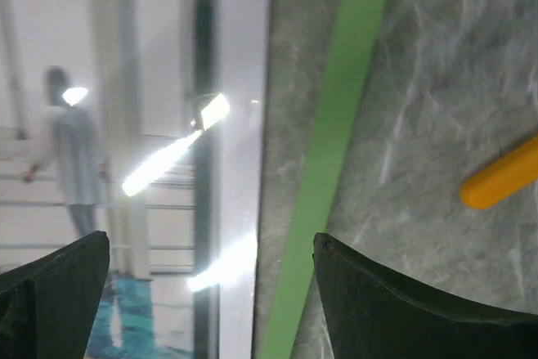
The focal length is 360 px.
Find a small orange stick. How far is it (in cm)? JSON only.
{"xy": [516, 168], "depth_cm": 18.0}
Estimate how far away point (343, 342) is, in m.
0.109
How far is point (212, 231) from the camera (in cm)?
25.8
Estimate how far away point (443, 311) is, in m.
0.066
